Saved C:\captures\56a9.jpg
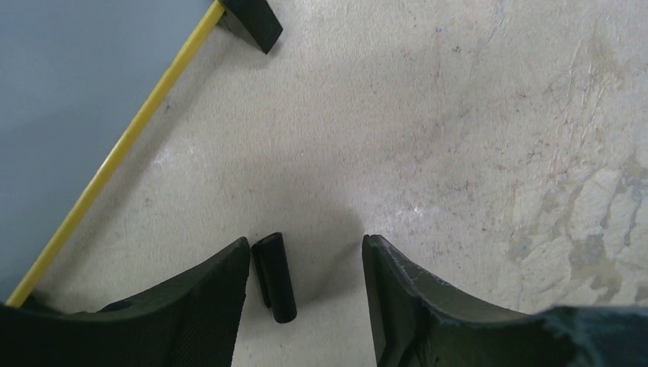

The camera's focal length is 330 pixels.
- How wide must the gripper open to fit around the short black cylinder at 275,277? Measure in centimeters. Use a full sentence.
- The width across the short black cylinder at 275,277 works out to 1.5 centimetres.
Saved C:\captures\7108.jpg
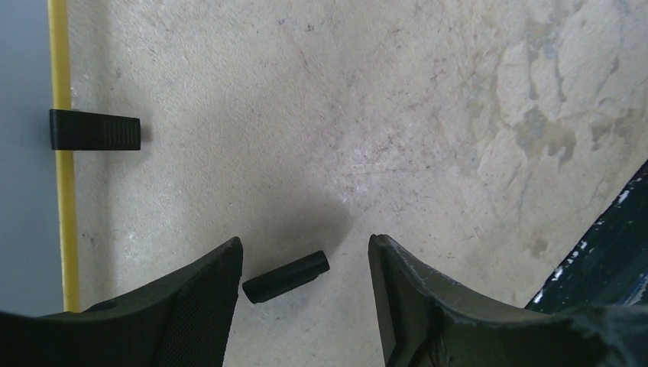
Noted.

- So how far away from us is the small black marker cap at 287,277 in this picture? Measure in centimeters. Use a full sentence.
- The small black marker cap at 287,277 appears at a camera distance of 16.1 centimetres.
